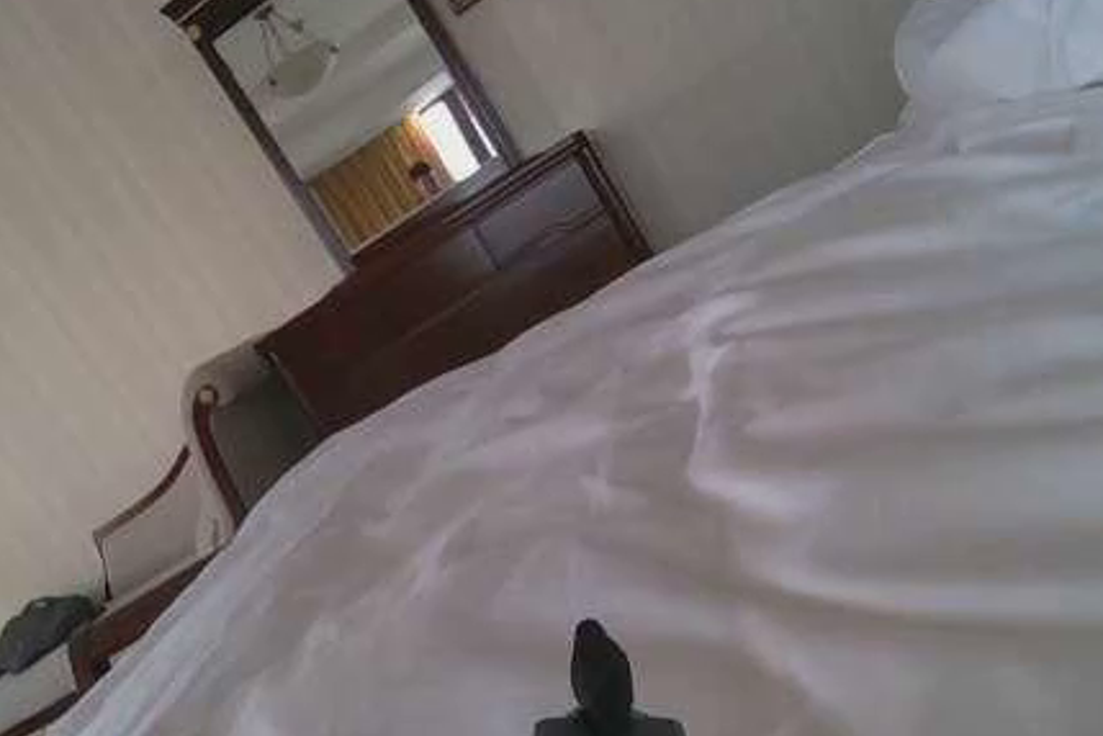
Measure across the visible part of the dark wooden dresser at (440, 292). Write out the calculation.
Real size ≈ 114.3 cm
Edges: (286, 380), (617, 193)
Size in pixels = sqrt((617 - 286)^2 + (380 - 193)^2) = 380 px
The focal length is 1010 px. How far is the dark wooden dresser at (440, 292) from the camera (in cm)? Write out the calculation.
Depth = focal length * real size / size in pixels = 1010 * 114.3 / 380 = 303.8 cm
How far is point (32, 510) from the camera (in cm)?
382.1
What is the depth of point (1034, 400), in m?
0.354
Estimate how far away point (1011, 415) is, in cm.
35.5
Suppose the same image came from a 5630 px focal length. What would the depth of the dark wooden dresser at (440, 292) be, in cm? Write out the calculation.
Depth = focal length * real size / size in pixels = 5630 * 114.3 / 380 = 1693.4 cm
